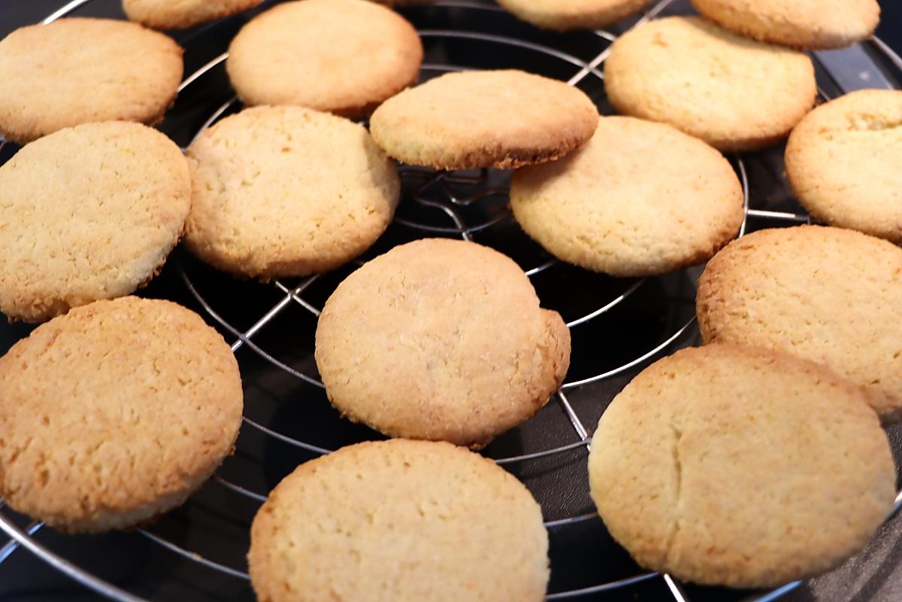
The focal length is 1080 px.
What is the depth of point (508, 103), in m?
0.284
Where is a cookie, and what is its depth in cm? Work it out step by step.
Pixel: (740, 466)
Edge pixels: (589, 458), (894, 478)
Apparent span = √((894 - 589)² + (478 - 458)²) = 306 px
Actual span ≈ 6.4 cm
Distance from the camera = focal length × actual span / apparent span = 1080 × 6.4 / 306 = 22.6 cm
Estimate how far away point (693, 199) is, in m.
0.283
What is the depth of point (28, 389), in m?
0.239
